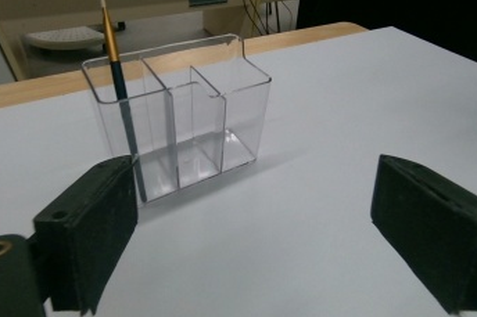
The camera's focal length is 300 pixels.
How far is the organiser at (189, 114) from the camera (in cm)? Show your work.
True size ≈ 12.6 cm
Edges: (106, 135), (271, 79)
Apparent size = sqrt((271 - 106)^2 + (135 - 79)^2) = 174 px
Depth = focal length * true size / apparent size = 300 * 12.6 / 174 = 21.7 cm
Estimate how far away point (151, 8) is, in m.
1.330
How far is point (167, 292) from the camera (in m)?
0.192
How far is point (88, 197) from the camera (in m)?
0.070
